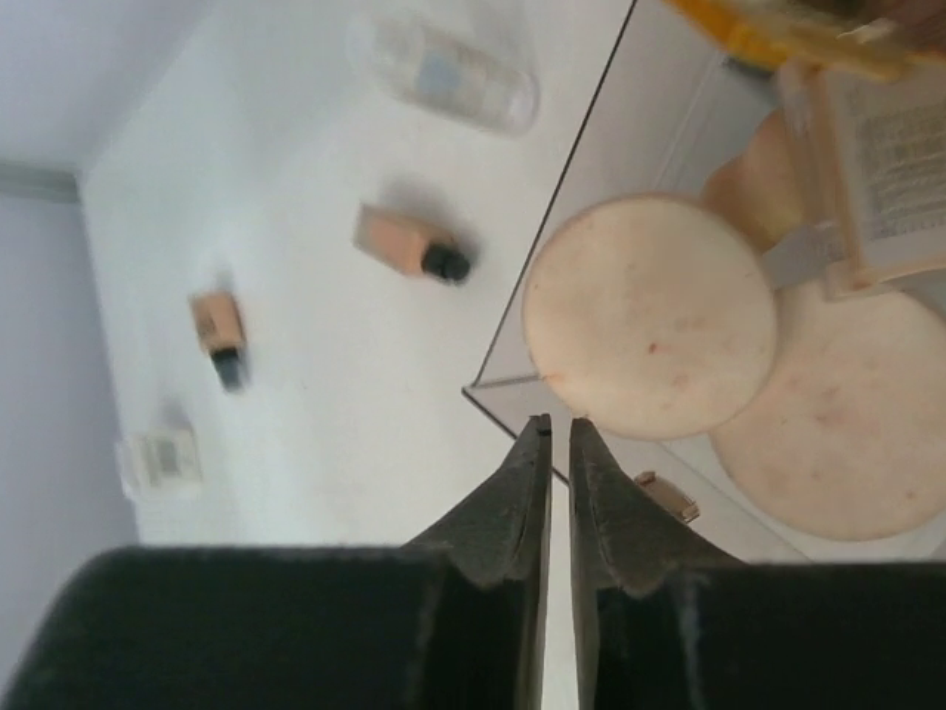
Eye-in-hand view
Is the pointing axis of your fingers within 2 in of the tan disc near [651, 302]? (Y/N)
Y

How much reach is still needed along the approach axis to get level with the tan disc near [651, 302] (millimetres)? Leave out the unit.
61

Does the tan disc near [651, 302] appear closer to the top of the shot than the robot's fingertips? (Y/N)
Y

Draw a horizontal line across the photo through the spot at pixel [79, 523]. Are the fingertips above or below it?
above

